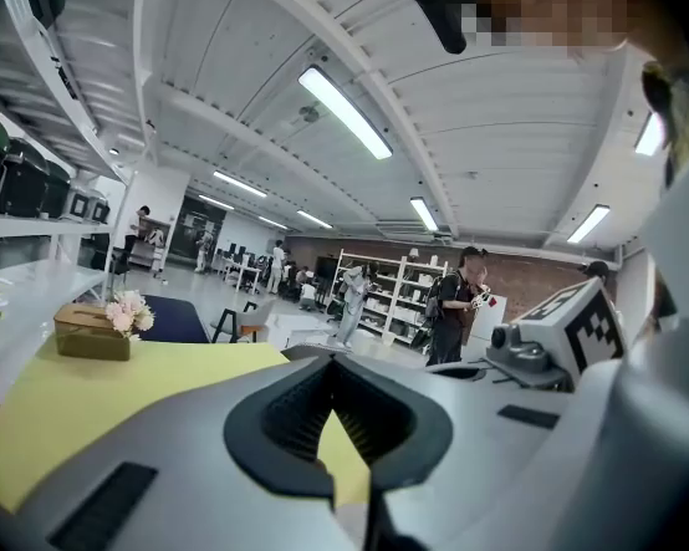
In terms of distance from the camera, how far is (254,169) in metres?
3.44

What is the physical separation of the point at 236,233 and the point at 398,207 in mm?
4509

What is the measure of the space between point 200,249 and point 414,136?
5.78m

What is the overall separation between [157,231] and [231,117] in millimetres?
3478

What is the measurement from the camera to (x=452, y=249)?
4.26 meters

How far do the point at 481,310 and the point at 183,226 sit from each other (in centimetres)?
778.4

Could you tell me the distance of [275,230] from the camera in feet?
18.38

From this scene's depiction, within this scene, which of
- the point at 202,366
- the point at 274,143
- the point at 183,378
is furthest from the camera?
the point at 274,143

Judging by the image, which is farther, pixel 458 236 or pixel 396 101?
pixel 458 236

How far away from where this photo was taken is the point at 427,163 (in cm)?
205.3

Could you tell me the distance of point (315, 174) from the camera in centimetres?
318.3

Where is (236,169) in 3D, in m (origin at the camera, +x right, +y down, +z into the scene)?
(-2.425, -2.410, 3.500)

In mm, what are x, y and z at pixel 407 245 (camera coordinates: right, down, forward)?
(1662, -774, 4838)

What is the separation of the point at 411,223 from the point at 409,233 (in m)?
0.26

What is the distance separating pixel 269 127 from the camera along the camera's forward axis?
211.1cm

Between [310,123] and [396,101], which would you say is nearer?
[396,101]

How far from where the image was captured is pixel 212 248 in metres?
4.81

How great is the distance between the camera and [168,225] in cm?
359.8

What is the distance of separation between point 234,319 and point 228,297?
298.5 cm

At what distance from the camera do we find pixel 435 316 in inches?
73.93

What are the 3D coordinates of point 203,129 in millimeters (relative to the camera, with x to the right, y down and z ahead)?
(-2342, -2453, 2134)

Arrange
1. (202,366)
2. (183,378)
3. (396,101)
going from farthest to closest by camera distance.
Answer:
(396,101)
(202,366)
(183,378)
